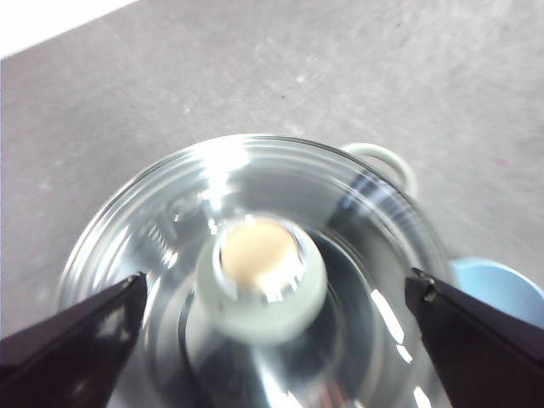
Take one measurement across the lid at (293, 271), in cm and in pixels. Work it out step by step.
Actual size ≈ 24.2 cm
Edge pixels: (65, 271), (449, 271)
Apparent size = 449 − 65 = 384 px
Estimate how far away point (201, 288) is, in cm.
20.9
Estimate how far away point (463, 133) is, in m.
0.47
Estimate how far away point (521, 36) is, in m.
0.56
